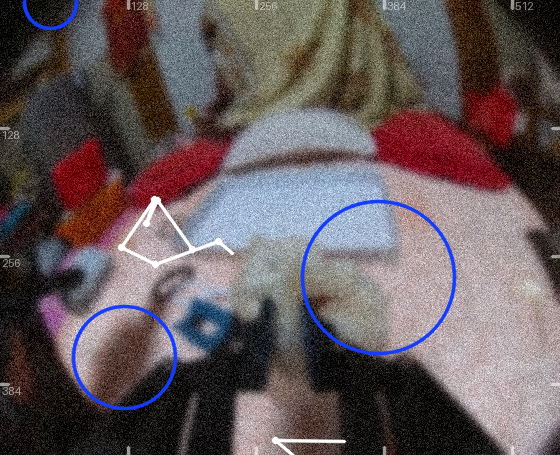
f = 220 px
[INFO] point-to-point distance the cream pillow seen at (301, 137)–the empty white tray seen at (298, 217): 9.5 inches
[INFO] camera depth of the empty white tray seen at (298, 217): 13.5 inches
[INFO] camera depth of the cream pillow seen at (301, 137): 18.0 inches
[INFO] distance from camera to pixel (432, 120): 15.2 inches
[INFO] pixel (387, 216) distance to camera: 11.3 inches
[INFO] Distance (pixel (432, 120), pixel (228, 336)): 25.3 inches
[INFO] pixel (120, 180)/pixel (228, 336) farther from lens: pixel (120, 180)
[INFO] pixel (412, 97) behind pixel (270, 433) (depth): 21.8 inches
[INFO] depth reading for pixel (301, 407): 5.9 inches
